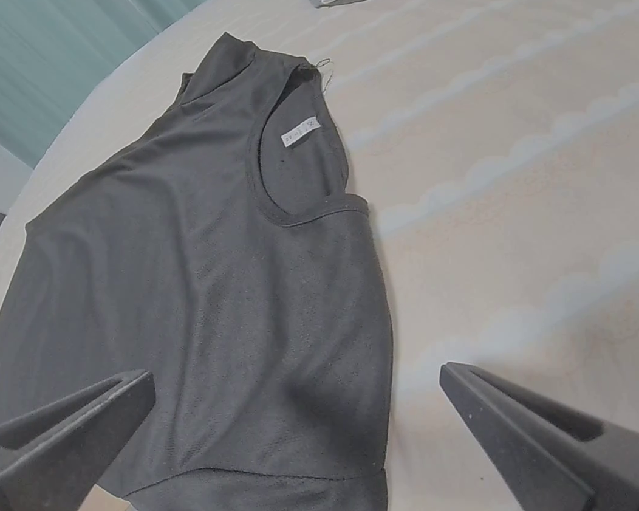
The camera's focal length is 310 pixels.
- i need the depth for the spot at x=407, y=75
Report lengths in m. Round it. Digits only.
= 0.22
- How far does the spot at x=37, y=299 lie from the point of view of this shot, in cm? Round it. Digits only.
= 32
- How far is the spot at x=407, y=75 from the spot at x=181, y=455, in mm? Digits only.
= 299
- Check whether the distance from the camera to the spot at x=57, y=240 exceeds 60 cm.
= No
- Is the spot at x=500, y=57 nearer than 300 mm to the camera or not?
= Yes
